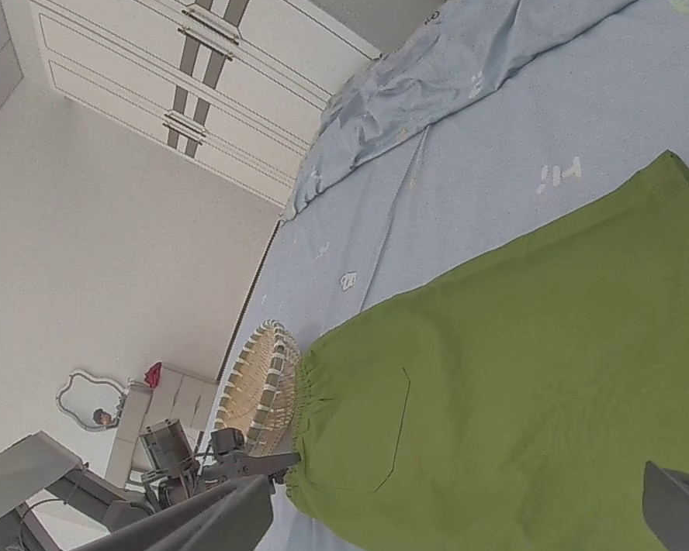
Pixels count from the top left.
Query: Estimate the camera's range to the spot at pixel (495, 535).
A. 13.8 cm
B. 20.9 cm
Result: B
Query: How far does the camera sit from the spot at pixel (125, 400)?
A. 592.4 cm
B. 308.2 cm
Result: B
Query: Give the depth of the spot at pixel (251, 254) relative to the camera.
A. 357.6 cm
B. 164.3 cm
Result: A
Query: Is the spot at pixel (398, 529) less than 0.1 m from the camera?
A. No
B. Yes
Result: A
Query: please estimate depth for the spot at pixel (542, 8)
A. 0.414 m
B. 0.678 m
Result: A
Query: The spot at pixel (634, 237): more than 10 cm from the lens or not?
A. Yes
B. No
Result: A
